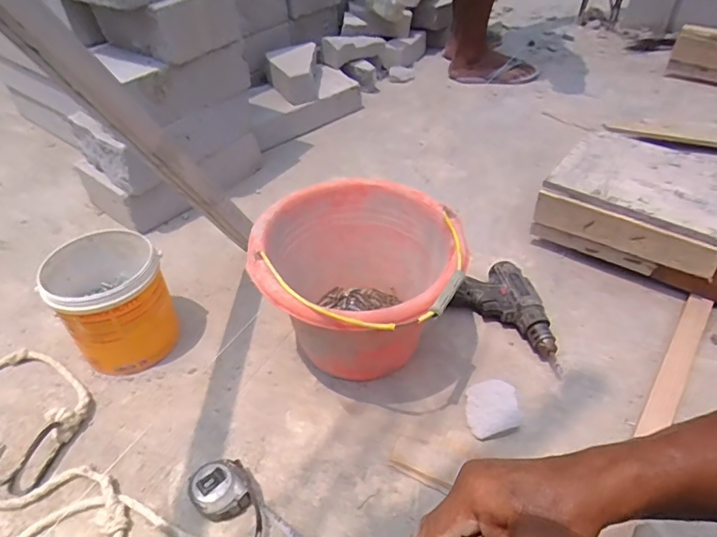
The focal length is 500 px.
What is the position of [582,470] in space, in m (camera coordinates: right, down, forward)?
(0.139, 0.126, 0.308)

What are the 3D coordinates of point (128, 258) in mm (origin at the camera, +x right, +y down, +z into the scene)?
(-370, -16, 798)

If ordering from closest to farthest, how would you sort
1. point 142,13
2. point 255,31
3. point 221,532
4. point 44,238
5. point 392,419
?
point 221,532
point 392,419
point 142,13
point 44,238
point 255,31

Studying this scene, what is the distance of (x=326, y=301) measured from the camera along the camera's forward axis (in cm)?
84.4

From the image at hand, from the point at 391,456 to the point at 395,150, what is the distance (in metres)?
0.833

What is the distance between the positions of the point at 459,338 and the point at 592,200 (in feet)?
1.063

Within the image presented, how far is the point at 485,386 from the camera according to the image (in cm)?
69.2

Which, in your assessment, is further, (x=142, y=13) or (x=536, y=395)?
(x=142, y=13)

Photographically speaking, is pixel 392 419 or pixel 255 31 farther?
pixel 255 31

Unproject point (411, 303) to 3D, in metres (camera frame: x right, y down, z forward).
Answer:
(0.062, 0.041, 0.581)

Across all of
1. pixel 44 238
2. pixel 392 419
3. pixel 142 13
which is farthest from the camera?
pixel 44 238

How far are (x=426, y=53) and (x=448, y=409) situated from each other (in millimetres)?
1484

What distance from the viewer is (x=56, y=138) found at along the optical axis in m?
1.370

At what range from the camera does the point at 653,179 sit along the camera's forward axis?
2.785 ft

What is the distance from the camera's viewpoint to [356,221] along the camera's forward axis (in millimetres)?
801

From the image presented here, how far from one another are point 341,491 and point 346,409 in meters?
0.113

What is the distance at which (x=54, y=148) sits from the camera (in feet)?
4.382

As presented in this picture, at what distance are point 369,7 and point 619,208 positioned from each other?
122.6 cm

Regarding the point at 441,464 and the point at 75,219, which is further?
the point at 75,219

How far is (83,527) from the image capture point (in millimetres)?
587

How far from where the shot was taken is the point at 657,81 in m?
1.523

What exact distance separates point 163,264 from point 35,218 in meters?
0.390

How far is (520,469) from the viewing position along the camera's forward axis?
0.314 meters
